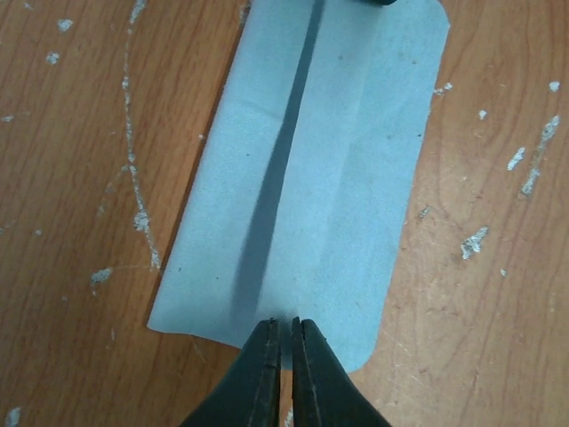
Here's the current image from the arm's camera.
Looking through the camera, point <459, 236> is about 12 cm away.
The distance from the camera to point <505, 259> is 12 cm.
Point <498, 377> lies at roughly 11 cm from the camera.
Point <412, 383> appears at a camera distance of 11 cm.
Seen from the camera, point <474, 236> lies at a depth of 12 cm.
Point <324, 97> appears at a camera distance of 12 cm.
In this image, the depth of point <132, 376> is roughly 11 cm.
